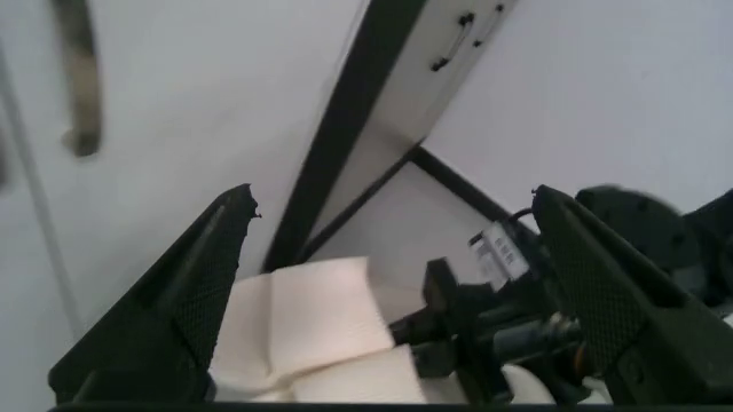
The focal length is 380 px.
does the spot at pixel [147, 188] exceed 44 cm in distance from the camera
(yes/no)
no
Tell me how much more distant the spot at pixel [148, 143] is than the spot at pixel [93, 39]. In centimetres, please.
About 4.6 cm further away.
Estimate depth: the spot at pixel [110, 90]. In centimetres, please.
About 15.6 cm.
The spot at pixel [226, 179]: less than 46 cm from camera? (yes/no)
yes
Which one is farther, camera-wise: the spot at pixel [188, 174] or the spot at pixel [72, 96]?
I'd go with the spot at pixel [188, 174].
